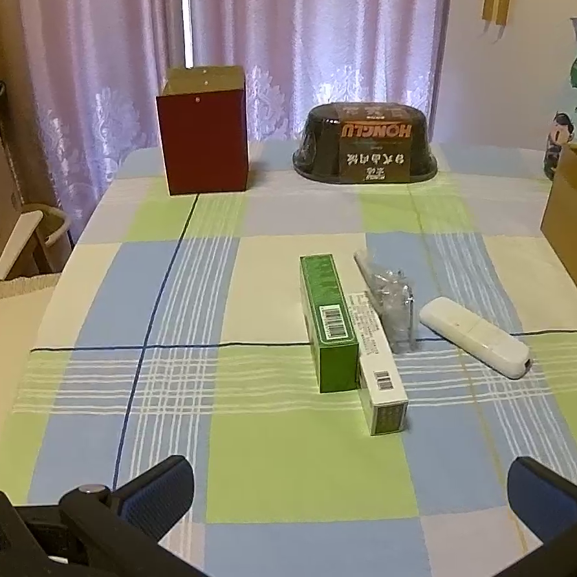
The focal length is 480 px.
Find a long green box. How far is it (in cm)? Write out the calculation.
Pixel: (332, 337)
Edges: (307, 327), (349, 318)
Size in pixels = √((349 − 307)² + (327 − 318)²) = 43 px
Physical size ≈ 3.4 cm
Depth = focal length × physical size / size in pixels = 480 × 3.4 / 43 = 38.0 cm
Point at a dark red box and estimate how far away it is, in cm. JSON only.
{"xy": [202, 118], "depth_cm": 52.4}
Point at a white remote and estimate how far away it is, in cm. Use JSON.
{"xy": [454, 323], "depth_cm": 43.7}
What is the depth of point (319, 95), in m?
1.452
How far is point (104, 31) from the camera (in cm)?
112.9
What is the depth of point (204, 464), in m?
0.334
